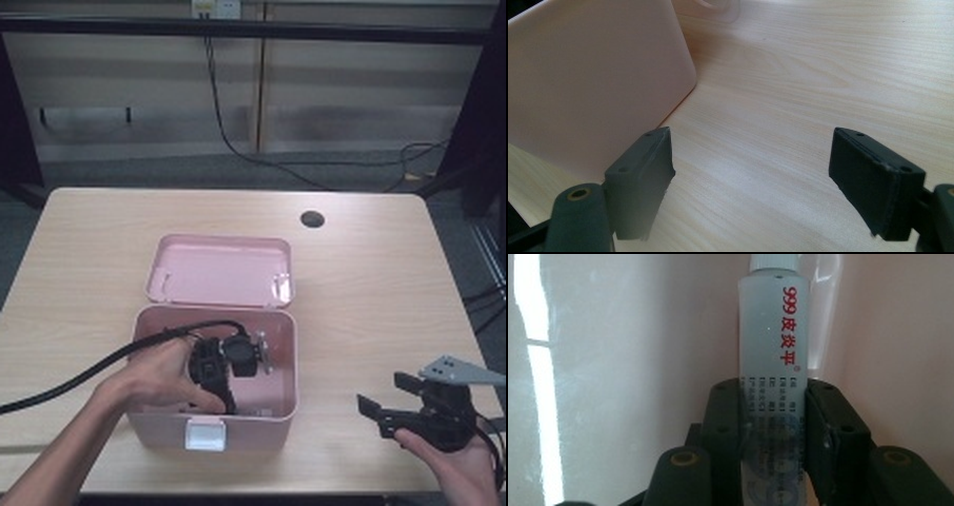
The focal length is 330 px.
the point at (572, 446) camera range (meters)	0.120
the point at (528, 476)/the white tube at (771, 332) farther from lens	point at (528, 476)
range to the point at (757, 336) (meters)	0.096
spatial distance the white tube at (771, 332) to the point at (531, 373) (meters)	0.083
